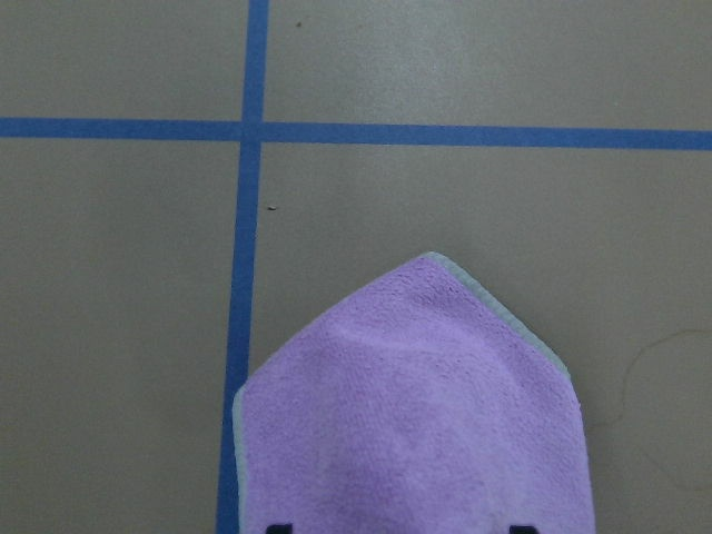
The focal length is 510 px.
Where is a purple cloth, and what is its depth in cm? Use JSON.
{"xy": [408, 414], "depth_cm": 16.9}
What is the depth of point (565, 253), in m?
0.24
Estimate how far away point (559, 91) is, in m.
0.25
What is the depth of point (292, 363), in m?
0.21
